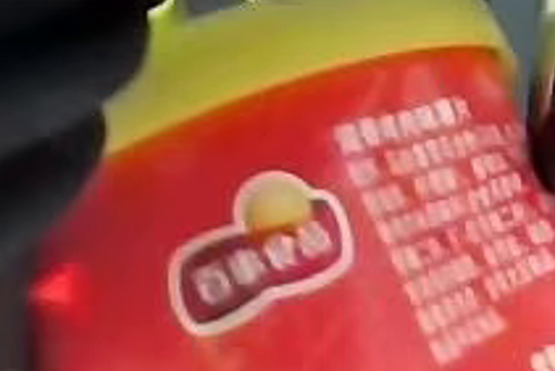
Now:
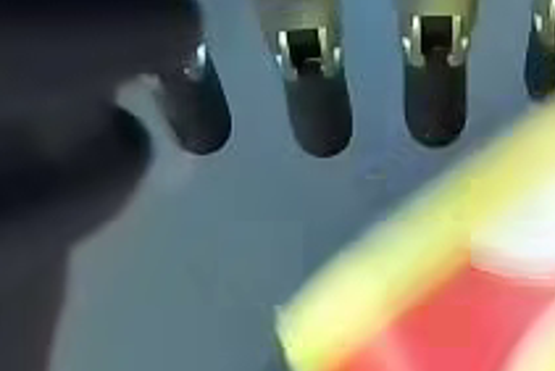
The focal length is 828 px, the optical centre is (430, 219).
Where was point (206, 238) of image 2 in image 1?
hidden
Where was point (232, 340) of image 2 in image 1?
hidden
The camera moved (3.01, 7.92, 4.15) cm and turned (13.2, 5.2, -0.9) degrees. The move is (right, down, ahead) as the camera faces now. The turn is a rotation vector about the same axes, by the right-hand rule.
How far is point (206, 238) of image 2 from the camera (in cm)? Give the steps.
Match in image 1: hidden, so can't triangulate
Estimated depth ~ 31.8 cm
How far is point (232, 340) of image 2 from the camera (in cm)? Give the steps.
Match in image 1: hidden, so can't triangulate
Estimated depth ~ 31.9 cm
